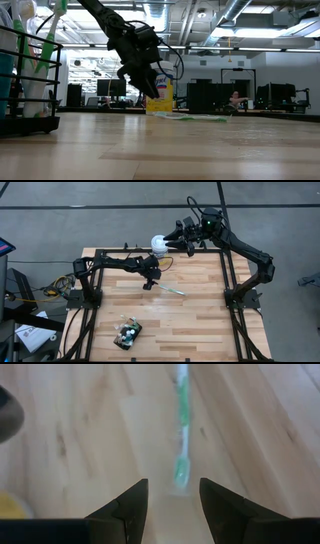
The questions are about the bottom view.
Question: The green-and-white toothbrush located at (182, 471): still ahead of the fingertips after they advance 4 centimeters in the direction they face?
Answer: yes

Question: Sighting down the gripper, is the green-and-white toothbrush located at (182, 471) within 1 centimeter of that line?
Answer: no

